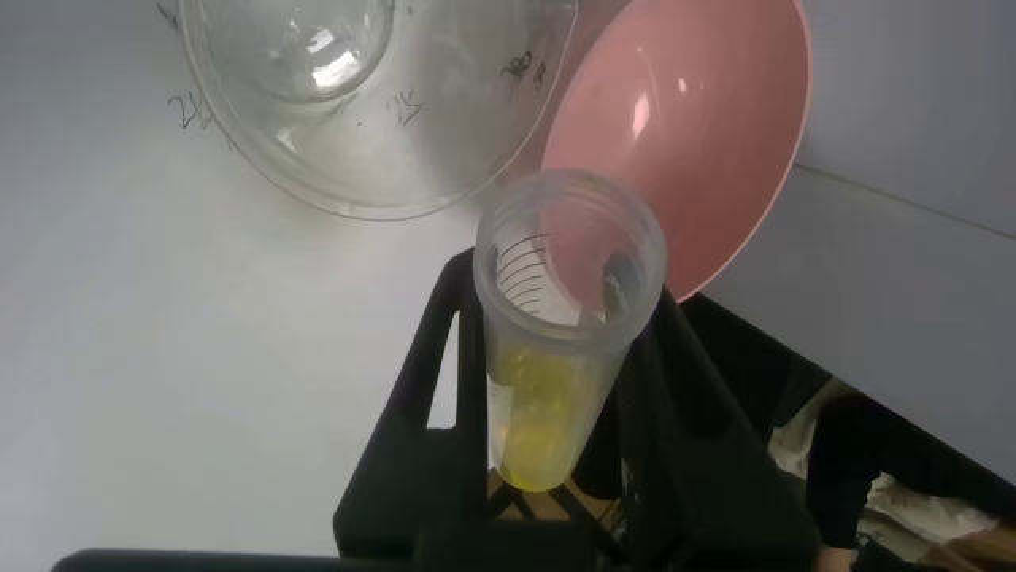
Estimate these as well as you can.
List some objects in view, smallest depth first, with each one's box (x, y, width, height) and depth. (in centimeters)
- clear glass bowl: [178, 0, 400, 219]; 20.6 cm
- pink bowl: [543, 0, 267, 300]; 26.5 cm

